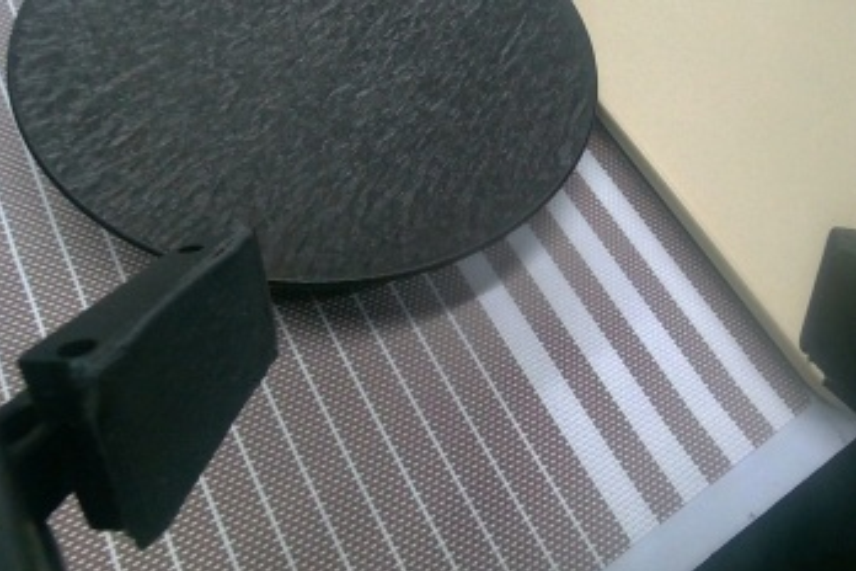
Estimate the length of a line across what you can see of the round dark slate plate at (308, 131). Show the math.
Real size ≈ 18.4 cm
Edges: (28, 143), (584, 143)
Size in pixels = 584 - 28 = 556 px
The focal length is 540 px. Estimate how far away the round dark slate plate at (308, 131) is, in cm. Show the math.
Distance from the camera = focal length × real size / size in pixels = 540 × 18.4 / 556 = 17.9 cm
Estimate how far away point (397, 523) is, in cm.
15.7
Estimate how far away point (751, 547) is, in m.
0.17
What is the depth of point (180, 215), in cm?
16.8
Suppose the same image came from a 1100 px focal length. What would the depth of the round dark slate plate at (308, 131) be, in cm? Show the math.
Distance from the camera = focal length × real size / size in pixels = 1100 × 18.4 / 556 = 36.4 cm
